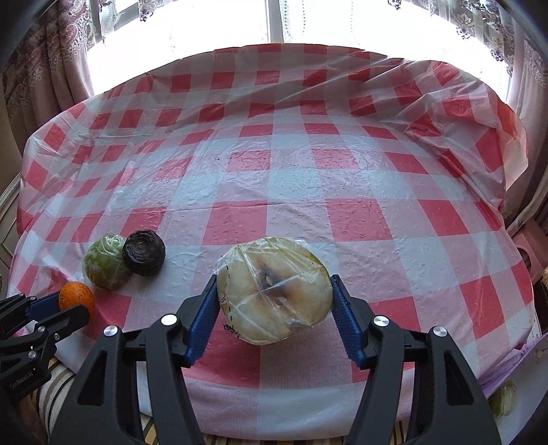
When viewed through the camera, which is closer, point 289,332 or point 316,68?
point 289,332

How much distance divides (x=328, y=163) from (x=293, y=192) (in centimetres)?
7.6

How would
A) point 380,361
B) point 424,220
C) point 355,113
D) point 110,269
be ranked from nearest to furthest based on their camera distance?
point 380,361 → point 110,269 → point 424,220 → point 355,113

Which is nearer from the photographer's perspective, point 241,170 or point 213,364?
point 213,364

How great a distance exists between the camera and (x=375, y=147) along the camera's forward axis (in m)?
0.287

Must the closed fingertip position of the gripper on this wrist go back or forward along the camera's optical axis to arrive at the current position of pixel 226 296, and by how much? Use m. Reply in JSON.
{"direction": "back", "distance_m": 0.027}

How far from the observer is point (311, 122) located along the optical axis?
362 millimetres

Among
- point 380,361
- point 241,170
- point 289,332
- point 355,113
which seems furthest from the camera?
point 355,113

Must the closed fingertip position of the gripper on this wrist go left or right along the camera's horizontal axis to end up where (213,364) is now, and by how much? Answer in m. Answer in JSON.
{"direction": "left", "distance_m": 0.041}

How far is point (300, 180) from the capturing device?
23.1cm

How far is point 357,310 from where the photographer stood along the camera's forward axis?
8.3 centimetres

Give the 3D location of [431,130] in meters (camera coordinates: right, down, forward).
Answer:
(0.286, -0.178, 0.279)

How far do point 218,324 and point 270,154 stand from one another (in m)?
0.223

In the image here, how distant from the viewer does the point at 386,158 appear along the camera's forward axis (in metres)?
0.264

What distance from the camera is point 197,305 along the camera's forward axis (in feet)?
0.286

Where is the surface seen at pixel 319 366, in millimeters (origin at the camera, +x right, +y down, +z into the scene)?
(27, 86, 107)

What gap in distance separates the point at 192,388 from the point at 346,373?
0.097 m

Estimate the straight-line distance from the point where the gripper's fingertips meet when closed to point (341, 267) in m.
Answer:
0.056

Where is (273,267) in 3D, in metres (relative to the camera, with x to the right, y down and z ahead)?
(-0.001, 0.022, 0.112)

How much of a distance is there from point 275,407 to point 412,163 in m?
0.331

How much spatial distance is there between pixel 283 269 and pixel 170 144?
1.175ft

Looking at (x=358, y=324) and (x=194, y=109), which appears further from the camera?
(x=194, y=109)

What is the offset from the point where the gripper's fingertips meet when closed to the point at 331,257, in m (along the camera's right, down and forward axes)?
(0.043, -0.012, 0.032)

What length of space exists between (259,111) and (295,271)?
413 millimetres

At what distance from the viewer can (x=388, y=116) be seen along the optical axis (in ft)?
1.153

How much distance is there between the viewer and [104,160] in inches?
13.45

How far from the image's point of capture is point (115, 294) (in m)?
0.143
